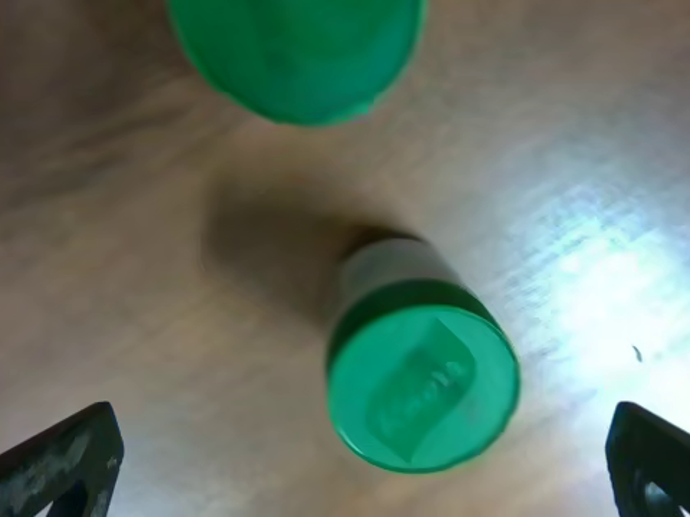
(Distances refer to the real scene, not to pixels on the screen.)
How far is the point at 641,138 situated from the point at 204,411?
0.846 feet

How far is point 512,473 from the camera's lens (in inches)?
10.55

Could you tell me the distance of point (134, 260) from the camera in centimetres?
22.5

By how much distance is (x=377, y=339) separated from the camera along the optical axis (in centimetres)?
14.7

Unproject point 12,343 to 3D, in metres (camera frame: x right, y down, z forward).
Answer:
(-0.163, 0.042, 0.236)

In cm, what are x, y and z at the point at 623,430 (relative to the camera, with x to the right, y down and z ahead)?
(5.0, 3.1, 8.1)

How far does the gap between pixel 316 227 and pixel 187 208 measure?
0.060 meters

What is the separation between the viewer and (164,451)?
25.7cm

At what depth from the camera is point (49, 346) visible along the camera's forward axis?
0.237 meters

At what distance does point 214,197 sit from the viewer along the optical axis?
217mm

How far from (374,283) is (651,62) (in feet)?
0.541

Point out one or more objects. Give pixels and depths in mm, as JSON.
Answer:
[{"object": "blurred green lid", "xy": [295, 45], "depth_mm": 122}, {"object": "table", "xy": [633, 273], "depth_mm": 232}]

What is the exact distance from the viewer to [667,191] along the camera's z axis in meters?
0.220

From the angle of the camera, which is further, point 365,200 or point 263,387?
point 263,387

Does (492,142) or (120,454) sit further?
(492,142)

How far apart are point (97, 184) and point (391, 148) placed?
0.438 ft

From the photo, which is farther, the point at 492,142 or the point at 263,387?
the point at 263,387

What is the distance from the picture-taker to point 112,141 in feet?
0.685
